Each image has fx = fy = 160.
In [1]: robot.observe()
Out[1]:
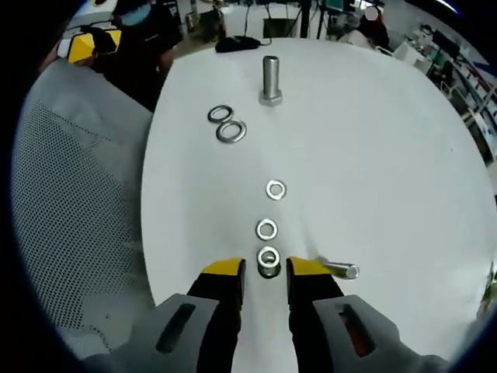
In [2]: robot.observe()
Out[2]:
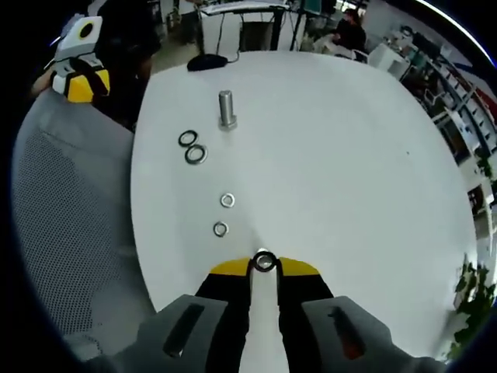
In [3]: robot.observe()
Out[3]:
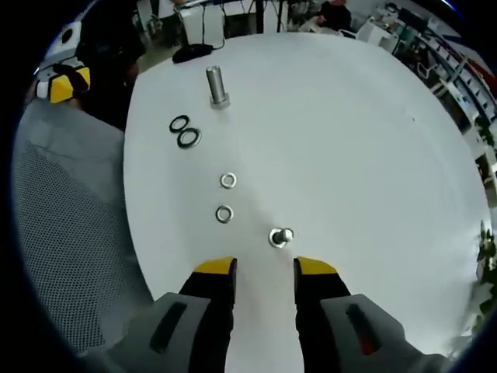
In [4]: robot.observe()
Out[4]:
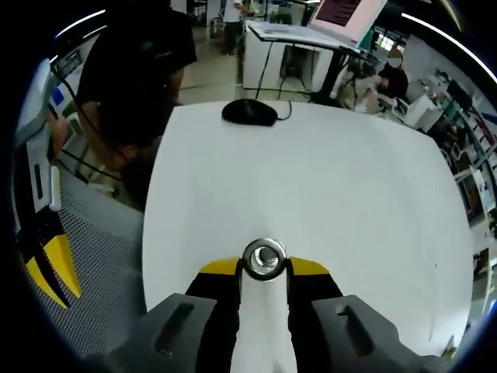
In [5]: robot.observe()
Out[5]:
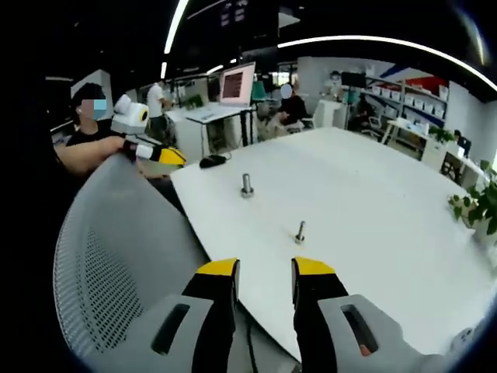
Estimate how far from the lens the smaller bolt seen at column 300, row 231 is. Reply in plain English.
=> It's roughly 32.5cm from the lens.
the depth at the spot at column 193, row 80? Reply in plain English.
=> The spot at column 193, row 80 sits about 376.9cm away.
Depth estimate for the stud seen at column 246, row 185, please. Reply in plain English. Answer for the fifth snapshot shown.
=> The stud seen at column 246, row 185 sits about 46.4cm away.
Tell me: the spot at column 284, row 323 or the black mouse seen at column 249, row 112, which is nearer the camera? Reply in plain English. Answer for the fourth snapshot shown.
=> The spot at column 284, row 323 is nearer the lens.
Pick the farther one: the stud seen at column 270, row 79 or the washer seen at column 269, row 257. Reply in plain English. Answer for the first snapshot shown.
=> The stud is further away.
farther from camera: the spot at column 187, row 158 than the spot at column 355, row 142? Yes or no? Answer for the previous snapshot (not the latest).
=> No.
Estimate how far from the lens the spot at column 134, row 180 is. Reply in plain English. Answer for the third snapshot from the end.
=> The depth is 18.9cm.
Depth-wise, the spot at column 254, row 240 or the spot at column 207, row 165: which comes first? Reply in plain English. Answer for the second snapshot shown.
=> The spot at column 254, row 240 is nearer.
